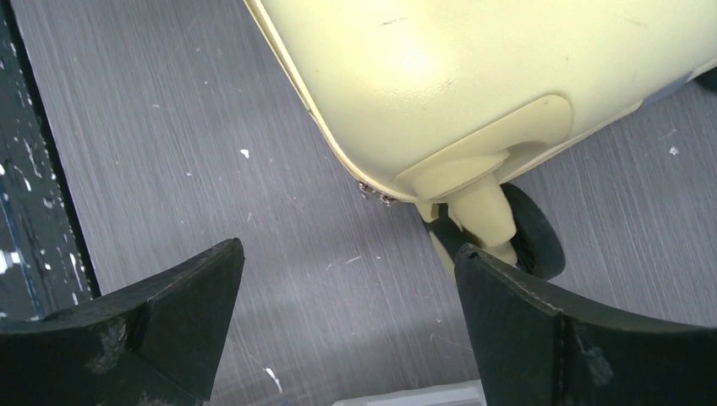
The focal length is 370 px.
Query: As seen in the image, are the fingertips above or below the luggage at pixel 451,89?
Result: The fingertips appear below the luggage at pixel 451,89 in the image.
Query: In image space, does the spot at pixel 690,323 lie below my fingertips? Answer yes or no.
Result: Yes.
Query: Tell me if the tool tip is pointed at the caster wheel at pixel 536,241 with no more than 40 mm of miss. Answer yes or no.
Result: no
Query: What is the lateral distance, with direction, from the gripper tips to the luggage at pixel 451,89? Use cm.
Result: My estimate is 3.9 cm to the right.
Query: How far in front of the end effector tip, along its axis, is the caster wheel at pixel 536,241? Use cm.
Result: It's 1.0 cm.
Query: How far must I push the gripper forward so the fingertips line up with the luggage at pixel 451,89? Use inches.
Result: 1.4 in.
